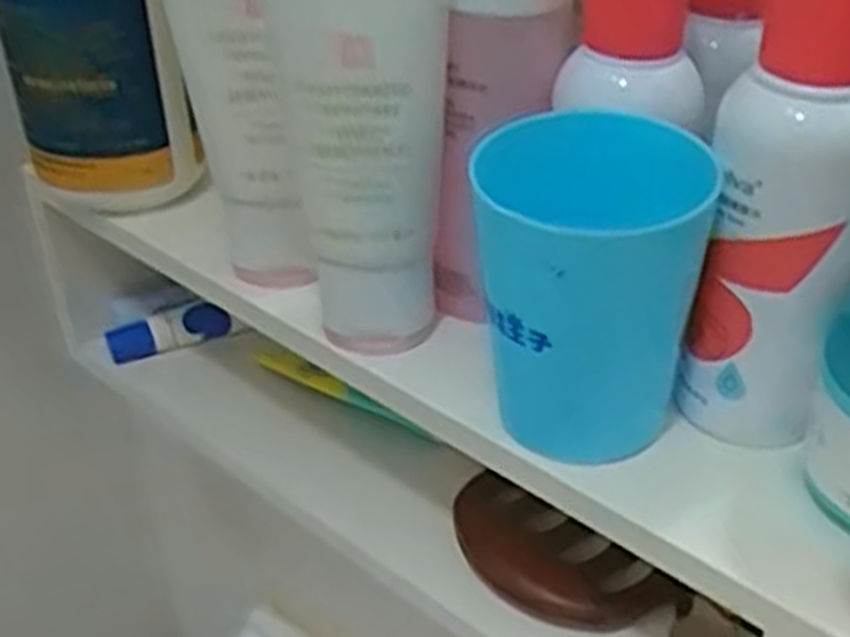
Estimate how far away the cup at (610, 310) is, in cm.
29.4
